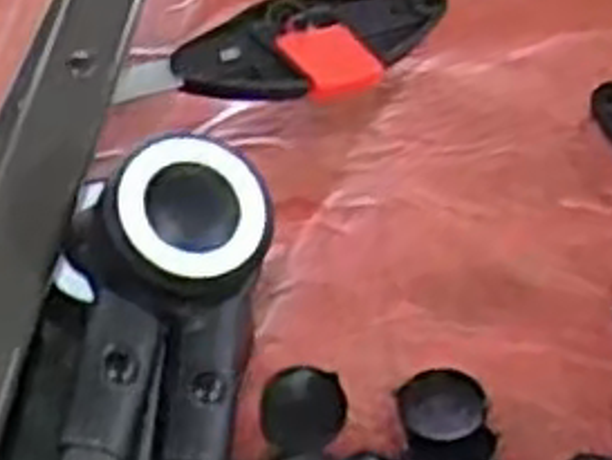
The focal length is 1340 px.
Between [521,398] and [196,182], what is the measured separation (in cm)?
18.8

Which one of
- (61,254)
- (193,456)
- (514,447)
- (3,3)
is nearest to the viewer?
(193,456)

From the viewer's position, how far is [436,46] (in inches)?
25.47

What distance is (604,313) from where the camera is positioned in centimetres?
58.0

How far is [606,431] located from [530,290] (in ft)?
0.231

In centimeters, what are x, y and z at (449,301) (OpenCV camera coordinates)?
(6.1, 3.0, 57.6)

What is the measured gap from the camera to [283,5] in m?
0.550

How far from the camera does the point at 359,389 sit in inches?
21.80

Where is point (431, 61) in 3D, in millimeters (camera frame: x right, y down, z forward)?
(60, -81, 643)

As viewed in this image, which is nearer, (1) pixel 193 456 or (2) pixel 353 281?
(1) pixel 193 456

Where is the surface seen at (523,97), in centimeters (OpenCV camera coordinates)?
(10.0, -6.1, 62.6)

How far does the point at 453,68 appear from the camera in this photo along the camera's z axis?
641mm

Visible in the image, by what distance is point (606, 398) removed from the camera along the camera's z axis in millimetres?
553

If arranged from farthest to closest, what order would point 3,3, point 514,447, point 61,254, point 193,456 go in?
point 3,3 > point 514,447 > point 61,254 > point 193,456

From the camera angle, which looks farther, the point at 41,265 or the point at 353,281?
the point at 353,281

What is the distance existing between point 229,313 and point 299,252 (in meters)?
0.155

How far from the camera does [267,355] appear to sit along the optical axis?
1.836 feet

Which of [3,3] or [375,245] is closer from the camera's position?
[375,245]

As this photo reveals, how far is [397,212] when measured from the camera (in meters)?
0.599

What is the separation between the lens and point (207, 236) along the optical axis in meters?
0.429

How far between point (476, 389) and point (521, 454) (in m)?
0.030

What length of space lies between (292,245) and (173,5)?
149mm

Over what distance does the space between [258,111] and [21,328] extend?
23.0 centimetres
